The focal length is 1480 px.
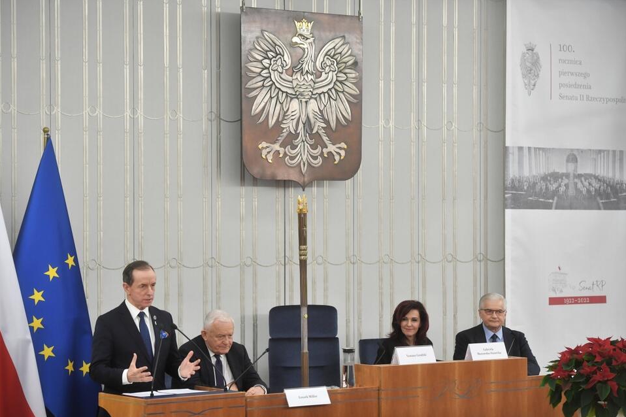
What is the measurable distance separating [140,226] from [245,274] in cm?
92

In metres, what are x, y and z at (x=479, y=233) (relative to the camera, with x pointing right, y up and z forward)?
(1.35, -0.20, 11.96)

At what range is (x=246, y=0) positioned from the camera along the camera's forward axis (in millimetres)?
10769

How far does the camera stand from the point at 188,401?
21.6 feet

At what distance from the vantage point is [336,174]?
10995 millimetres

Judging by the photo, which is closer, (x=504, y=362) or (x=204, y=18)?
(x=504, y=362)

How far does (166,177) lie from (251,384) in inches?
86.6

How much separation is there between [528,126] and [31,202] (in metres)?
4.58

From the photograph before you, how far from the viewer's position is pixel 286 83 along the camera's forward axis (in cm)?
1085

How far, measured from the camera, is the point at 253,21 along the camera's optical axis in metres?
10.6

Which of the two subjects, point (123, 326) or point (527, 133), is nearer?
point (123, 326)

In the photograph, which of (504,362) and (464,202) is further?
(464,202)

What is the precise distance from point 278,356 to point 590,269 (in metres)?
3.34

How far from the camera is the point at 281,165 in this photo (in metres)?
10.8

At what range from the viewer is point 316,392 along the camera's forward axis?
719 centimetres

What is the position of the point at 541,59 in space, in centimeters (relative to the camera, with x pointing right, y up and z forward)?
(188, 123, 1218)

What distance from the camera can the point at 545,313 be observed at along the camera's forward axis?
12.0 meters

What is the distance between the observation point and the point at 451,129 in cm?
1186

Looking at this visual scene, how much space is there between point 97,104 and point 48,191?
3.15 ft

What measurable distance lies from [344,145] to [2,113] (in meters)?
2.68

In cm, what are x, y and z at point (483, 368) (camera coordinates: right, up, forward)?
(92, -86, 796)
